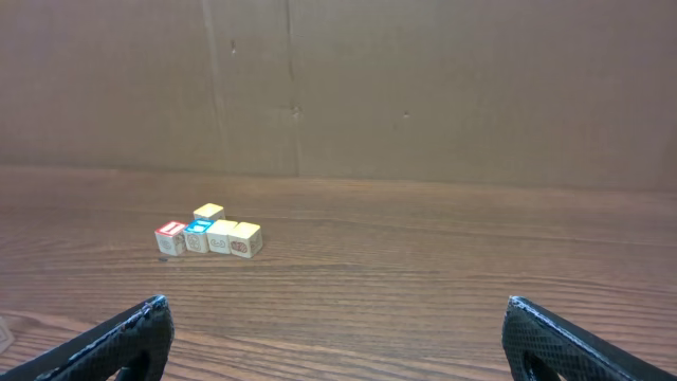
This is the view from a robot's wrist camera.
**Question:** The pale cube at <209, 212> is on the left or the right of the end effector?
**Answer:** left

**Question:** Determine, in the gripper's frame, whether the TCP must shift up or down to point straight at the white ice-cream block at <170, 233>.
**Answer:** down

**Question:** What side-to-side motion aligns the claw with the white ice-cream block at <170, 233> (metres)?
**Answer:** left 0.207m

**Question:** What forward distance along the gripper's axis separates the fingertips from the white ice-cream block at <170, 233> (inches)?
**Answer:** 11.4in

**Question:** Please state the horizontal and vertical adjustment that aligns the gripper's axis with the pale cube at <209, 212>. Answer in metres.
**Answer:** left 0.175m, down 0.154m

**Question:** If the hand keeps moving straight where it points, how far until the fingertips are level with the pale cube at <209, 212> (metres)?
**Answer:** 0.344m

